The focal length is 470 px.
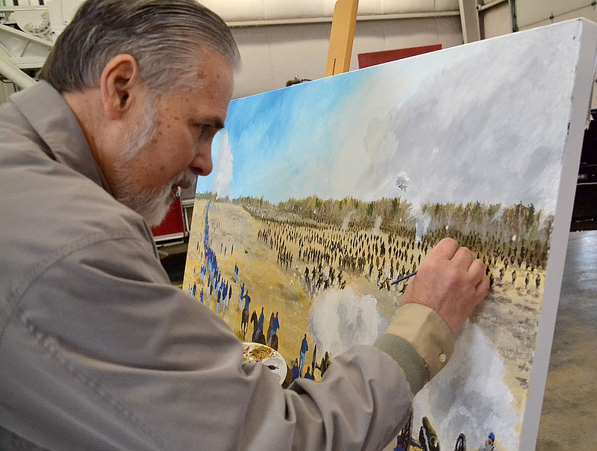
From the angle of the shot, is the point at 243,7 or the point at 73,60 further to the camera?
the point at 243,7

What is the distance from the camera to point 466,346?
823 mm

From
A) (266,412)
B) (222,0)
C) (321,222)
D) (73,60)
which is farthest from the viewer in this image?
(222,0)

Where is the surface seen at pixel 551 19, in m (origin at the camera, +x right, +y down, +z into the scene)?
(2.47, -2.01, 4.57)

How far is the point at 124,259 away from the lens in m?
0.61

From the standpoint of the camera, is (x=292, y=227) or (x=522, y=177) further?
(x=292, y=227)

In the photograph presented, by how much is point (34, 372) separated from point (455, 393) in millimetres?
668

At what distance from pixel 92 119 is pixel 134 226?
28 centimetres

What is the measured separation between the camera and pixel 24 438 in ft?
2.07

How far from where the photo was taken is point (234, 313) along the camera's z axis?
1.59m

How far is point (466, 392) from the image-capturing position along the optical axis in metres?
0.82

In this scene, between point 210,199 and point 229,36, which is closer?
point 229,36

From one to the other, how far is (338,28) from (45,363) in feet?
4.40

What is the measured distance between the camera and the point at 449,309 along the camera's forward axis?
2.60 ft

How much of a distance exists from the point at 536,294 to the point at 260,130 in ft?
3.60

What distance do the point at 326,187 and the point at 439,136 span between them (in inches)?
14.7

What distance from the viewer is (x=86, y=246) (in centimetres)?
58

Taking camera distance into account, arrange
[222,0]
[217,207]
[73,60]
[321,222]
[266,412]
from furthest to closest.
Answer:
[222,0] → [217,207] → [321,222] → [73,60] → [266,412]

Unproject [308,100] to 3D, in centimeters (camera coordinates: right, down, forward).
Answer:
(3, -36, 135)

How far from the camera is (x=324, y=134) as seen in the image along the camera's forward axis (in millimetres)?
1257

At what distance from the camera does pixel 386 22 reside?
5234mm

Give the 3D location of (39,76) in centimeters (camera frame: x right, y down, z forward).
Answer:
(-53, -30, 95)

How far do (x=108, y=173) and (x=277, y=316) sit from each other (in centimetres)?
68
